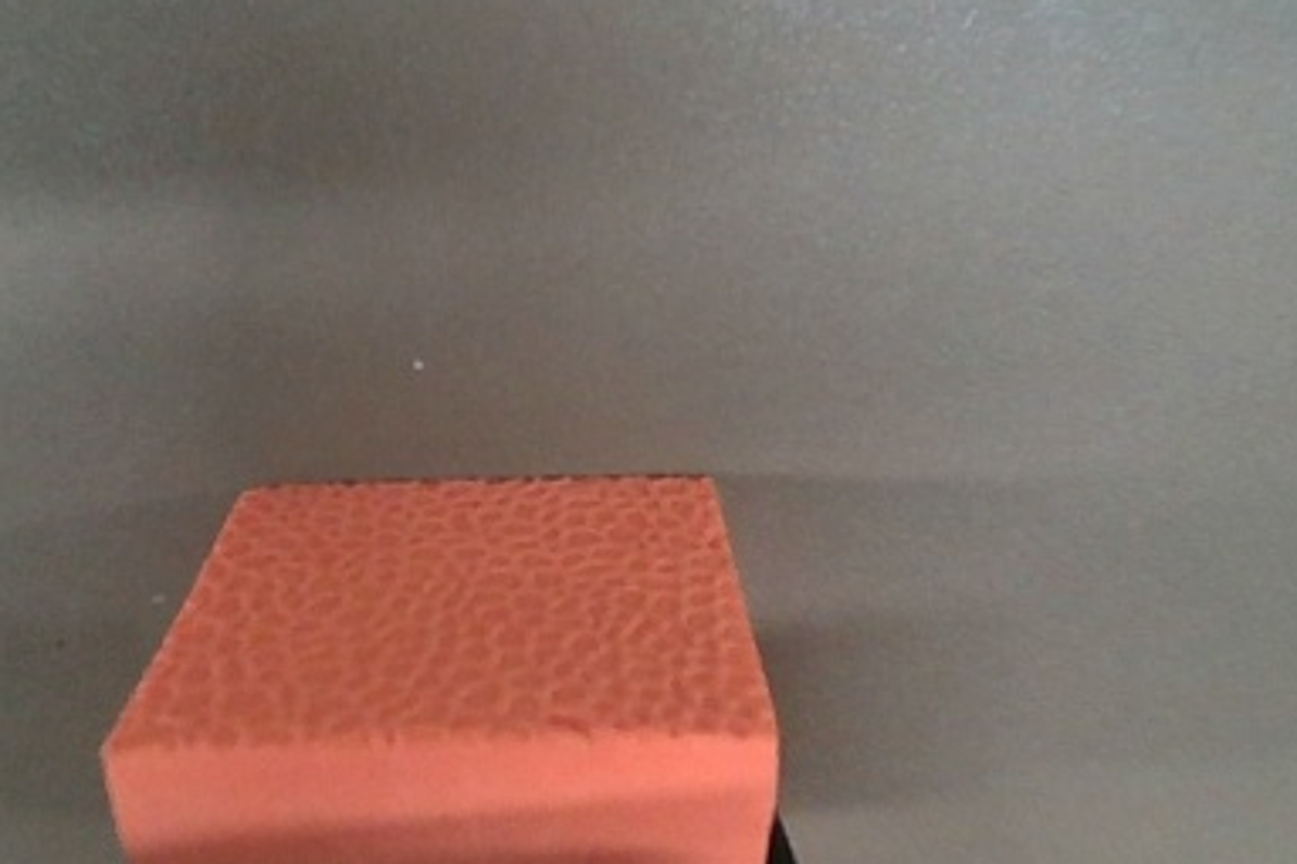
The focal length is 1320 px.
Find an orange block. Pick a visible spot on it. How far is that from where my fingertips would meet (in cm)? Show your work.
Where the fingertips would meet: pixel (481, 821), depth ≈ 16.4 cm
Orange block: pixel (441, 747), depth ≈ 11.5 cm
Forward = object depth - fingertip depth = 11.5 - 16.4 = -4.9 cm
Right of the fingertips ≈ 0.0 cm
Down from the fingertips ≈ -2.4 cm
Straight-line distance = sqrt(forward^2 + right^2 + down^2) = sqrt((-4.9)^2 + 0.0^2 + (-2.4)^2) = 5.5 cm
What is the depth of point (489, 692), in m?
0.121
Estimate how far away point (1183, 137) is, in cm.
14.9
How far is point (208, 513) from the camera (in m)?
0.162
